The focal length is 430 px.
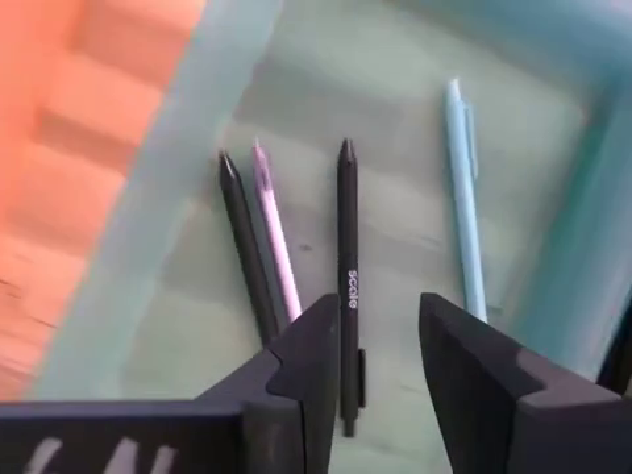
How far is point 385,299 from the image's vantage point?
0.718 feet

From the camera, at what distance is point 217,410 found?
36mm

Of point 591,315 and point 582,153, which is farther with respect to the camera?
point 582,153

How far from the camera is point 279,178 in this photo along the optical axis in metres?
0.213

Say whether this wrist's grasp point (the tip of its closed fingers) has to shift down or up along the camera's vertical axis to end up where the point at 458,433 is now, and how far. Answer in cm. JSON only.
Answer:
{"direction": "down", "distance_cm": 1.9}

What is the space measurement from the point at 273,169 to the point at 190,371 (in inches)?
4.27

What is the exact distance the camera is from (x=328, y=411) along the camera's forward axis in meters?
0.081

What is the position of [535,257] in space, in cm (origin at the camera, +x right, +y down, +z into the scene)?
(11.9, 1.1, 22.3)

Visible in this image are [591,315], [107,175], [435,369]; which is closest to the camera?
[435,369]

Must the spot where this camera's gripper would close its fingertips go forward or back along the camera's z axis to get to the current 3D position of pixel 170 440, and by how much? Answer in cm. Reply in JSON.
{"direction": "back", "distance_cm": 7.2}

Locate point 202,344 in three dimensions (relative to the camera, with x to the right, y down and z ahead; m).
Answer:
(-0.056, 0.053, 0.215)

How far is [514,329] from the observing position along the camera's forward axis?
8.77 inches

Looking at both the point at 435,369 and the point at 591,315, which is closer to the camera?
the point at 435,369

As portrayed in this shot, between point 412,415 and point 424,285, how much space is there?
0.070 m

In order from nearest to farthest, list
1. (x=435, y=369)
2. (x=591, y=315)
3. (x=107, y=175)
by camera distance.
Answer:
(x=435, y=369), (x=591, y=315), (x=107, y=175)

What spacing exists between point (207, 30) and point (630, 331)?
267 mm

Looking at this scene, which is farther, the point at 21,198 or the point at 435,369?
the point at 21,198

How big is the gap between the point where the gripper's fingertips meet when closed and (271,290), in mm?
110

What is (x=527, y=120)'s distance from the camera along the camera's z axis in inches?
8.68

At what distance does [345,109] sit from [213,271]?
4.09 inches

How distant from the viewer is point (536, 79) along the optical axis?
0.220 meters

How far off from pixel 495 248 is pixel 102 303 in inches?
7.89

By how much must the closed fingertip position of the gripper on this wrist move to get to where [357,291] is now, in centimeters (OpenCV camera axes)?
(0.3, 0.8, 10.4)

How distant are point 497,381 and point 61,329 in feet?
0.690

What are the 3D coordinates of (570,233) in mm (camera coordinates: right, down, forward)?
(132, -2, 212)

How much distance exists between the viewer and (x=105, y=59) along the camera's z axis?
207mm

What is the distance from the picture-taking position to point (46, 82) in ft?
0.673
